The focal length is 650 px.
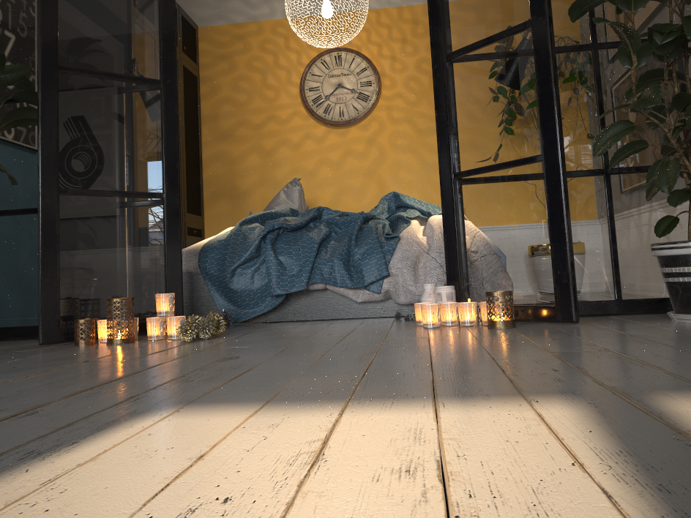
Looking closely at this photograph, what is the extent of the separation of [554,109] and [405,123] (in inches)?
128

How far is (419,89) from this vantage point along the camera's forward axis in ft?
18.6

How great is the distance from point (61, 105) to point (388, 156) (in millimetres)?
3320

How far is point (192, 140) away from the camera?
563cm

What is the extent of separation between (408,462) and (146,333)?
2392 mm

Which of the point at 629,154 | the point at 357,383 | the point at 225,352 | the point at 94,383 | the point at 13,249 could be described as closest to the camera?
the point at 357,383

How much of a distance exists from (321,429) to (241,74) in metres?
5.31

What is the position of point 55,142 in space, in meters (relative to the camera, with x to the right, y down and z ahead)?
(-1.26, -0.51, 2.76)

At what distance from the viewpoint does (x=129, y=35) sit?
9.84ft

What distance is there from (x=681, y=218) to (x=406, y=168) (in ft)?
9.88

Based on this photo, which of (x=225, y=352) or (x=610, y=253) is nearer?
(x=225, y=352)

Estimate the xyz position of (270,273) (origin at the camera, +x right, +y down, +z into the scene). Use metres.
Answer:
(-0.39, 0.07, 3.42)

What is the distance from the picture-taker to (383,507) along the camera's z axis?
66 cm

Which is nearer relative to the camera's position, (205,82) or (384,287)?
(384,287)

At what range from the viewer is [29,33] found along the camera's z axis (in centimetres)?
324

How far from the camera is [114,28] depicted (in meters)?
2.96

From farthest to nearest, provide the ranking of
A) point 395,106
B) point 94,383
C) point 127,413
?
point 395,106, point 94,383, point 127,413

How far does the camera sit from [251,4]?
19.2 feet

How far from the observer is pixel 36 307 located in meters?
3.20

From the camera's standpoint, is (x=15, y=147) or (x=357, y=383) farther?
(x=15, y=147)

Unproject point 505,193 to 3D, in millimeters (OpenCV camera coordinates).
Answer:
(671, -276, 2717)

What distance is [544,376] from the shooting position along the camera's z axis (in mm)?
1385

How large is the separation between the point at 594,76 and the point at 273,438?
2.55 metres
